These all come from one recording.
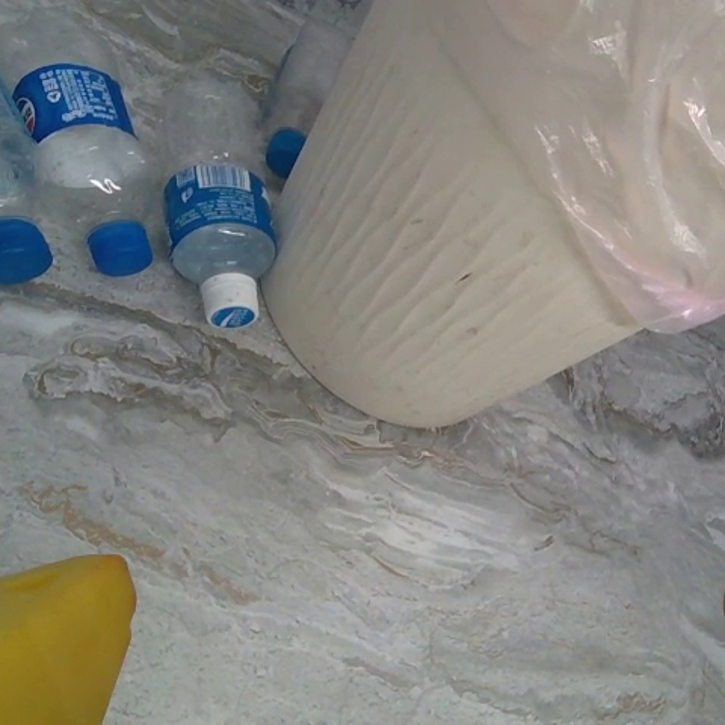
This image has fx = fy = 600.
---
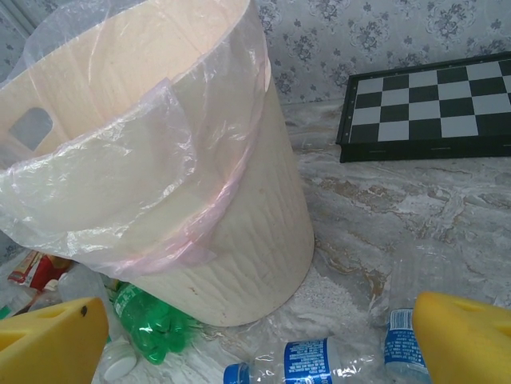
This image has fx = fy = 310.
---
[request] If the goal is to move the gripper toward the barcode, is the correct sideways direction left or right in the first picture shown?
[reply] Left
